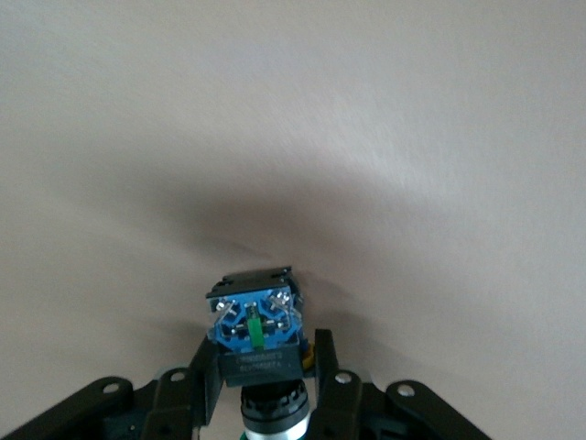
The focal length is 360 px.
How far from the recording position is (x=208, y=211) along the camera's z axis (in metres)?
0.158

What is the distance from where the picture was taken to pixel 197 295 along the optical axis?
0.165 m

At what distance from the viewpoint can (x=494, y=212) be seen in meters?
0.152

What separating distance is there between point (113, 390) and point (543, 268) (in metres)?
0.174

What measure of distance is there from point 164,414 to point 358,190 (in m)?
0.108

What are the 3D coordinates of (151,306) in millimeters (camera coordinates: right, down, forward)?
(-68, 40, 167)

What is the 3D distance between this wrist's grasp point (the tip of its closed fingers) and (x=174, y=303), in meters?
0.051

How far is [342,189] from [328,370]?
0.241ft

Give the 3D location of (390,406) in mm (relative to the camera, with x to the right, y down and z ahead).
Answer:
(29, 55, 105)

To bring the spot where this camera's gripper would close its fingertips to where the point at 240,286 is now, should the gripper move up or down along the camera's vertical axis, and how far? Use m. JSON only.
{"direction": "up", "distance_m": 0.033}

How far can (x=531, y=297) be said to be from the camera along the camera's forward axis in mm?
157

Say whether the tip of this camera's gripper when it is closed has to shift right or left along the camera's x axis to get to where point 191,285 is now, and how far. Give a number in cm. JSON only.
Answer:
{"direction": "left", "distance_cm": 3.7}

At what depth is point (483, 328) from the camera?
6.29 inches

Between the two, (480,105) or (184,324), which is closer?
(480,105)

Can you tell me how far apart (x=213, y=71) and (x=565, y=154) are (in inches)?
5.97

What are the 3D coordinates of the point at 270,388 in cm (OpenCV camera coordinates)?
(-1.0, 6.5, 13.9)

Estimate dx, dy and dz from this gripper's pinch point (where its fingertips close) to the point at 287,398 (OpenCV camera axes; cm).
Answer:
(0.8, 0.9, -2.6)

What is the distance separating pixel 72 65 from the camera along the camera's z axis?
152mm

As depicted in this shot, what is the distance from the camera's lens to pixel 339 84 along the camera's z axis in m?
0.147

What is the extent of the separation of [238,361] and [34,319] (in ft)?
0.365

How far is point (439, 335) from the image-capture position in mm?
162

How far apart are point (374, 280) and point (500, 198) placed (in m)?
0.064

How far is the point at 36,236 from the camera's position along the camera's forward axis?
0.540 feet

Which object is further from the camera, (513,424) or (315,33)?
(513,424)
